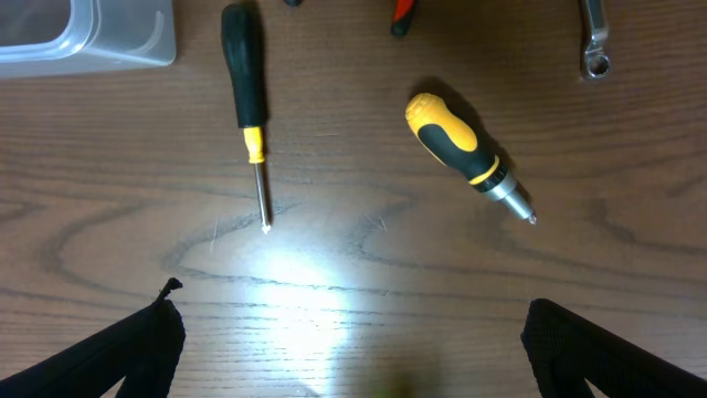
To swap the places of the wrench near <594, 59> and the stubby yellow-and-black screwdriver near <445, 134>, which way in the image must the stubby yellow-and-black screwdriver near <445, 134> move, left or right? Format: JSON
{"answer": "right"}

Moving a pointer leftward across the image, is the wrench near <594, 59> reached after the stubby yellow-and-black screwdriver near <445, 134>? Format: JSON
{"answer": "no"}

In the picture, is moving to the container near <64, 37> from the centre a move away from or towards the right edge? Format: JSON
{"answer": "away from"}

